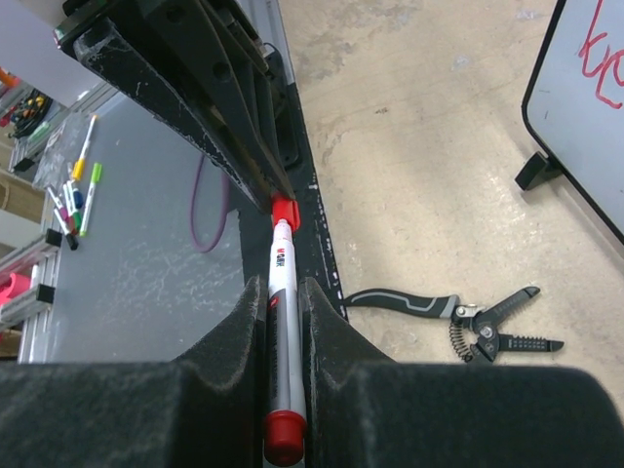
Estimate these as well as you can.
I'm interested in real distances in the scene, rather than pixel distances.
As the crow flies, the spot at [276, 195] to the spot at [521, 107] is 27 cm.
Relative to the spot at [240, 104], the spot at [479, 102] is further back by 20 cm.
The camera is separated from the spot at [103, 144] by 78 cm.
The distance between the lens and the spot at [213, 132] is 21 cm.
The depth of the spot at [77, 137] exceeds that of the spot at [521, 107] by 41 cm.
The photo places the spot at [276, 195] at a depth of 24 cm.
